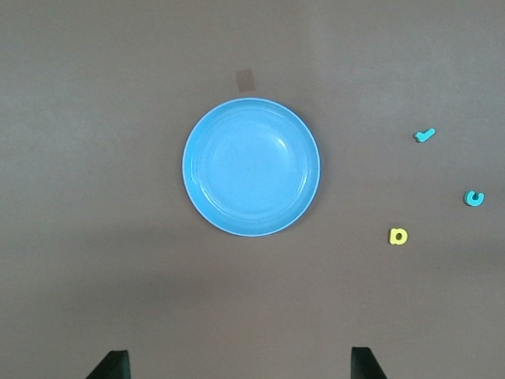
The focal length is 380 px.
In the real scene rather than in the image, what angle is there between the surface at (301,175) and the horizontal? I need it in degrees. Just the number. 13
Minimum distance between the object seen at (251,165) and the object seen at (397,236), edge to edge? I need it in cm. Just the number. 13.1
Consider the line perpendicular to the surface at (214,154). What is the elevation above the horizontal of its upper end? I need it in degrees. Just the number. 81
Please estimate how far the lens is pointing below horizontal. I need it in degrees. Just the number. 84
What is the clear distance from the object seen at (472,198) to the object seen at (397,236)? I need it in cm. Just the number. 9.7
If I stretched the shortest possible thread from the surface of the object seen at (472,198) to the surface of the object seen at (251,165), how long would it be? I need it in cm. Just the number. 22.3
